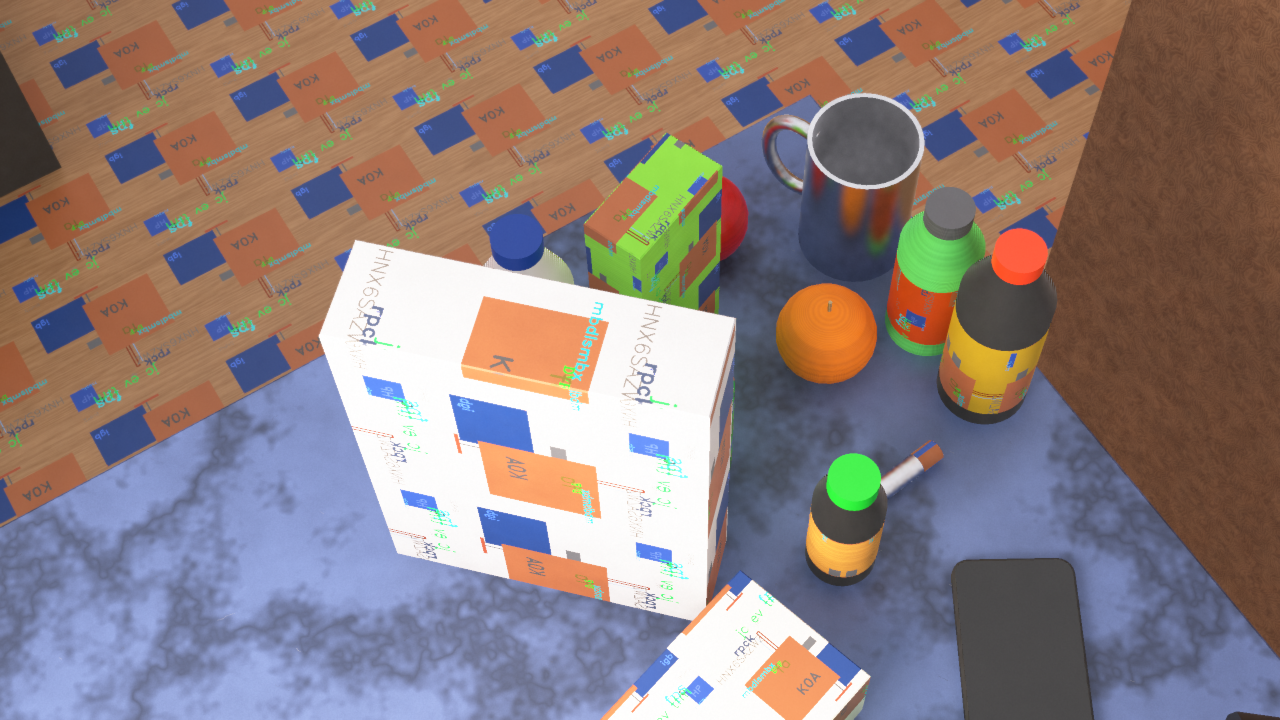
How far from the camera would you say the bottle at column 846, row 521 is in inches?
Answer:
about 41.9 inches
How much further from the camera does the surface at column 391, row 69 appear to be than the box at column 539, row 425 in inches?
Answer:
about 61.2 inches
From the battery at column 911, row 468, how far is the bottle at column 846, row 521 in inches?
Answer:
about 4.4 inches
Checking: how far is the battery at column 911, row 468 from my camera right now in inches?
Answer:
about 45.7 inches
